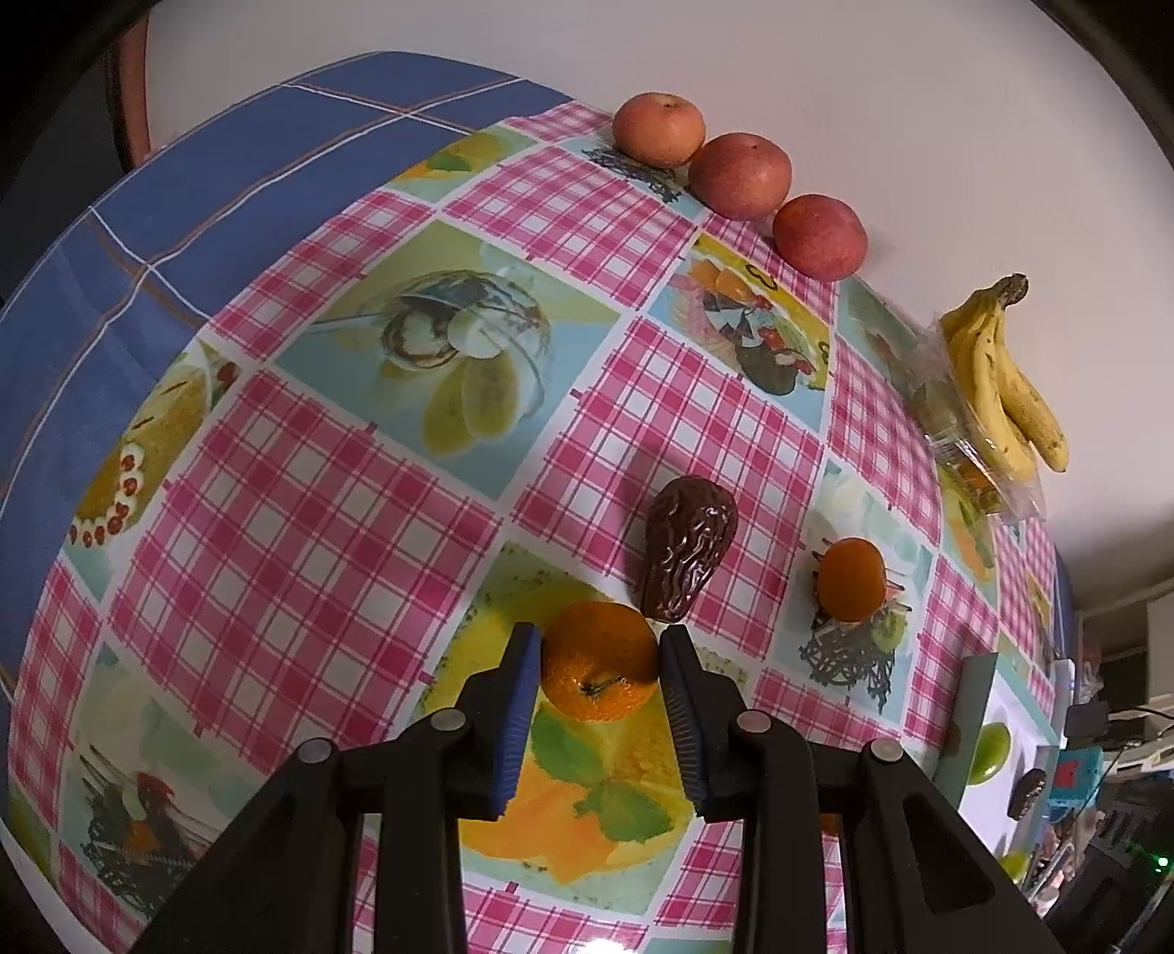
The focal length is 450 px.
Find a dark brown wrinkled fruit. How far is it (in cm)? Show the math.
Position in the image: (690, 528)
Edge pixels: (645, 536), (718, 564)
Apparent span = √((718 − 645)² + (564 − 536)²) = 78 px
True span ≈ 2.8 cm
Distance from the camera = focal length × true span ÷ apparent span = 450 × 2.8 ÷ 78 = 16.2 cm
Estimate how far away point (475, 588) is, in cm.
14.7
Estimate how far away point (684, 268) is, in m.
0.23
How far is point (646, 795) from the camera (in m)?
0.14
